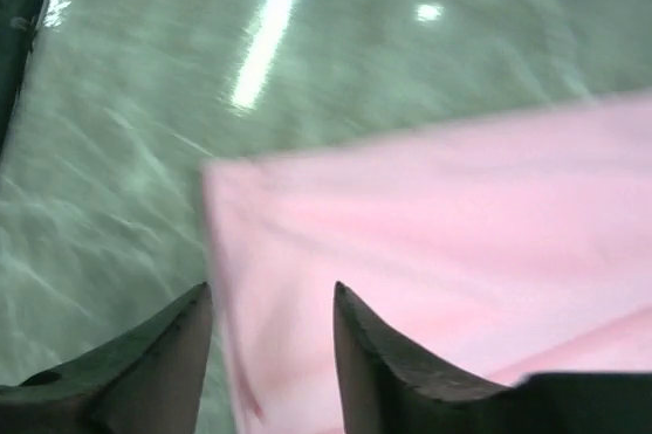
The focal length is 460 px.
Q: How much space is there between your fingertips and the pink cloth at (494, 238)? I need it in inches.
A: 6.5in
